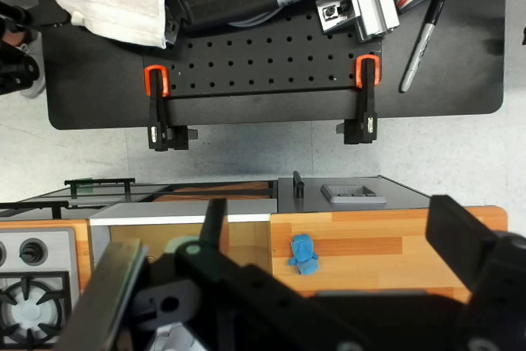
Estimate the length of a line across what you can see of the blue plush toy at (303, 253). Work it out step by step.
Real span ~ 6.2 cm
Opposite edges: (303, 234), (303, 274)
Span in pixels = 274 - 234 = 40 px
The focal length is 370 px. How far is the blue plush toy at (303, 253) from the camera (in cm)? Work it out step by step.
Depth = focal length * real span / span in pixels = 370 * 6.2 / 40 = 57.4 cm
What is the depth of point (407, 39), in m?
0.551
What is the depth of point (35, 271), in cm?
66.1
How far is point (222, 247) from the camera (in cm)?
13.5
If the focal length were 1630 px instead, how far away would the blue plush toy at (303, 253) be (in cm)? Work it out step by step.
Depth = focal length * real span / span in pixels = 1630 * 6.2 / 40 = 252.7 cm
